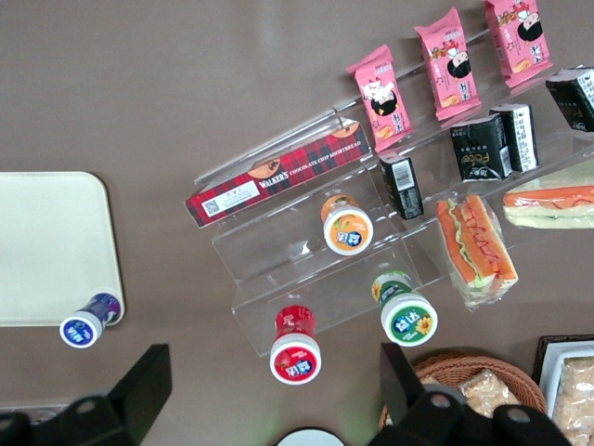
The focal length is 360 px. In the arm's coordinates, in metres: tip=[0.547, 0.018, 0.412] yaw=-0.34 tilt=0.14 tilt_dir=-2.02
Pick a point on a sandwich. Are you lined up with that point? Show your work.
Sandwich: pixel (481, 267)
Spot straight below the gripper: (299, 189)
Error right in the picture ≈ 0.173 m
Error up in the picture ≈ -0.037 m
Picture right, in the arm's axes = (cos(yaw), sin(yaw)) = (cos(-0.34), sin(-0.34)) = (0.943, -0.333)
Picture up, in the arm's axes = (-sin(yaw), cos(yaw)) = (0.333, 0.943)
Move = error right * picture right + error up * picture up = 0.173 * (0.943, -0.333) + (-0.037) * (0.333, 0.943) = (0.151, -0.092) m
Target = tip + move = (0.547, 0.018) + (0.151, -0.092) = (0.698, -0.074) m
Distance to move = sqrt(0.151^2 + (-0.092)^2) = 0.177 m
Lined up (within 0.02 m)? 0.177 >= 0.02, so no
